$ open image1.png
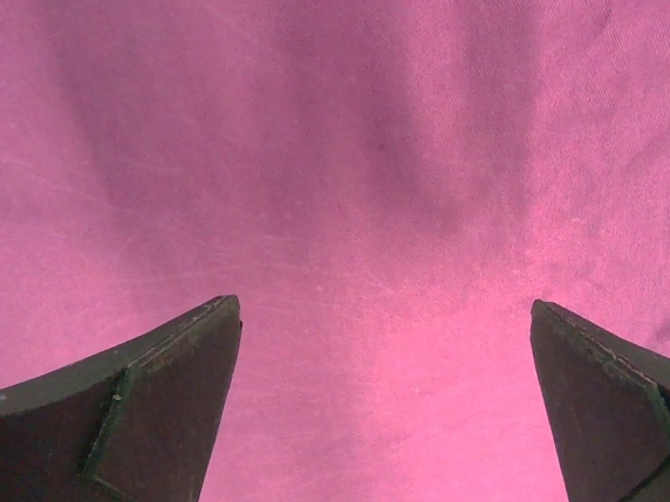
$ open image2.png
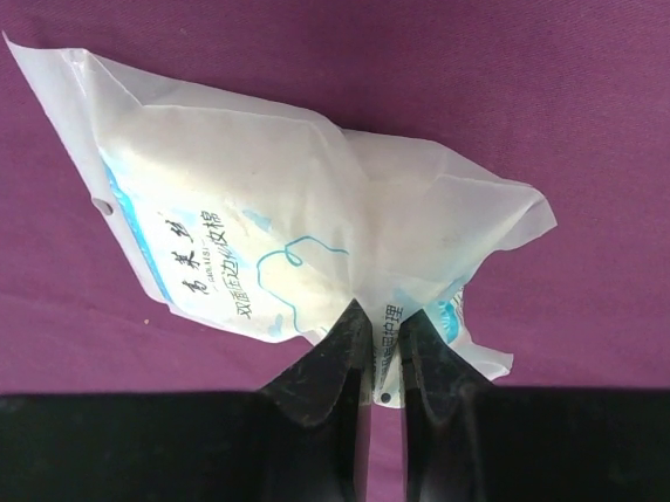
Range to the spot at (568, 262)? ~0.183 metres
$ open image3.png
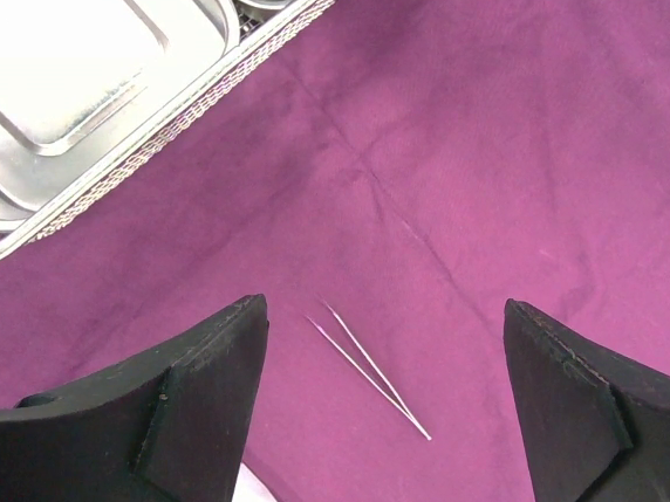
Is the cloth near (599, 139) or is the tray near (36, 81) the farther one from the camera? The cloth
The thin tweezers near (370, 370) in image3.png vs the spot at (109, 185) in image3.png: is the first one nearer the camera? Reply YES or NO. NO
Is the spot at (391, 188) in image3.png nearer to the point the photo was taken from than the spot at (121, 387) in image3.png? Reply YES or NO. NO
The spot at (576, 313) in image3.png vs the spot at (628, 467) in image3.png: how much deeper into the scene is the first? ~0.269 metres
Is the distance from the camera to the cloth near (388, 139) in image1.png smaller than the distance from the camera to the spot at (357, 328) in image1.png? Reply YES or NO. YES
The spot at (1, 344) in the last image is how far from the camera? ~0.295 metres
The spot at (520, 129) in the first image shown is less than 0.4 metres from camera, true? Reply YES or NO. YES
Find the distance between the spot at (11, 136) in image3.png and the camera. ~0.283 metres
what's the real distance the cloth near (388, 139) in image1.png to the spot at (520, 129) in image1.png ~0.044 metres
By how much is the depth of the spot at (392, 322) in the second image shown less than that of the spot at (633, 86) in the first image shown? 0.020 metres
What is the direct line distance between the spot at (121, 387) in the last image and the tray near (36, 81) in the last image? ~0.258 metres
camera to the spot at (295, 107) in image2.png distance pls ~0.158 metres
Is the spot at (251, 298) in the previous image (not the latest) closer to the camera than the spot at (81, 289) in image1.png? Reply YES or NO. YES
